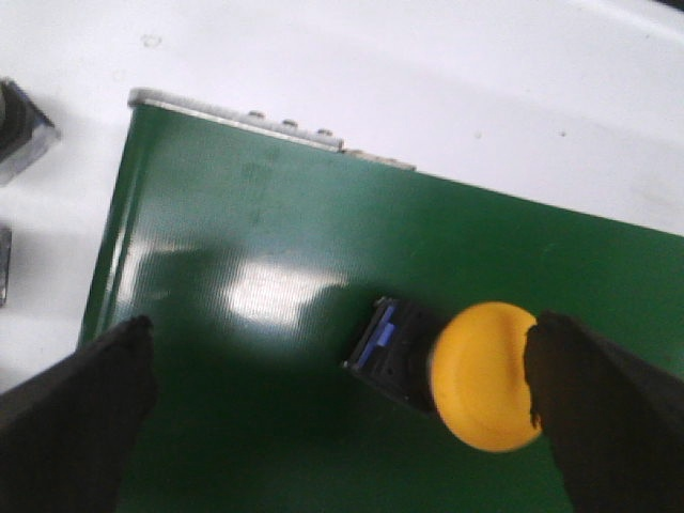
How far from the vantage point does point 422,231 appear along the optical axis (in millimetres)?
213

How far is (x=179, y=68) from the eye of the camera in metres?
0.260

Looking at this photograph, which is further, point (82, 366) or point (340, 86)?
point (340, 86)

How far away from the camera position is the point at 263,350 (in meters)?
0.195

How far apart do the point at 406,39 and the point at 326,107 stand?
0.062m

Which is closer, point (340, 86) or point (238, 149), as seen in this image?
point (238, 149)

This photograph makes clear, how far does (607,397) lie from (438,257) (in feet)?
0.445

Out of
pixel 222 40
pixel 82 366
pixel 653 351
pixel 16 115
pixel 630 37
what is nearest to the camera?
pixel 82 366

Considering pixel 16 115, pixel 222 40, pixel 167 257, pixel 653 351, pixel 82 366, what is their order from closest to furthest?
pixel 82 366
pixel 167 257
pixel 16 115
pixel 653 351
pixel 222 40

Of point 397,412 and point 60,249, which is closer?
point 397,412

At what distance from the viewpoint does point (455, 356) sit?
14.1cm

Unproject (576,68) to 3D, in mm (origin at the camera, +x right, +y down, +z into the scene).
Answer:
(141, -99, 319)

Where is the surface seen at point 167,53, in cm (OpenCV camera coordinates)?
(-8.6, -8.8, 25.9)

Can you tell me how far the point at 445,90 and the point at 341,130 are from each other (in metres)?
0.066

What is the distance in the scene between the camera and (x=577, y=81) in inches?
12.53

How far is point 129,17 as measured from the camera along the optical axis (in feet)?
0.839

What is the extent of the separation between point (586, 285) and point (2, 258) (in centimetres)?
25.4

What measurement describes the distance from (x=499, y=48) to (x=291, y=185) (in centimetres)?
17.7

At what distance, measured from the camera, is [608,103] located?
1.058 feet

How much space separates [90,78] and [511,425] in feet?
0.765

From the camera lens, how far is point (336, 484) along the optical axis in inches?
7.82

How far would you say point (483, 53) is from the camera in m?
0.303

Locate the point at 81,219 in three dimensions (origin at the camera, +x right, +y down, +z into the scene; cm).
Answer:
(-12.2, -0.6, 24.6)
